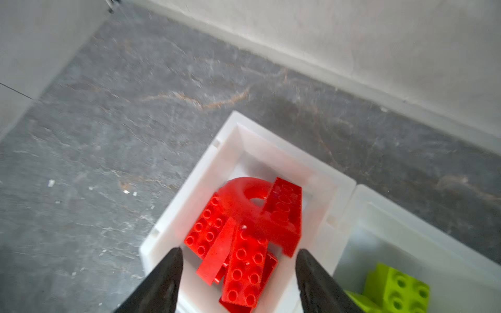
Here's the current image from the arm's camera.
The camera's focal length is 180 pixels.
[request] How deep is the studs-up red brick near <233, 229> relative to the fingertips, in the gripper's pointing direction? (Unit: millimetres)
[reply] approximately 68 millimetres
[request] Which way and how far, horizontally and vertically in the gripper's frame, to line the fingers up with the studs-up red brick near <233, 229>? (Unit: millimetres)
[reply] left by 4 millimetres and down by 57 millimetres
